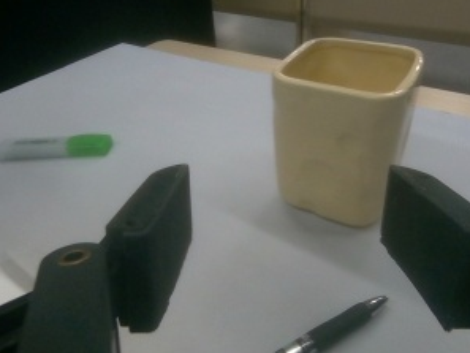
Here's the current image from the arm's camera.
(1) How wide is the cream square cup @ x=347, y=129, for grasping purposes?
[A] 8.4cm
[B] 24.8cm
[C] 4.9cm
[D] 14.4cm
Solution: [A]
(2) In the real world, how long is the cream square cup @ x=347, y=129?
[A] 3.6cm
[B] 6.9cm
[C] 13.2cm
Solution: [C]
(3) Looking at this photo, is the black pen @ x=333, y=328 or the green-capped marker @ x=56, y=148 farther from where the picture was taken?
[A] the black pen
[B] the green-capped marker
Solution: [B]
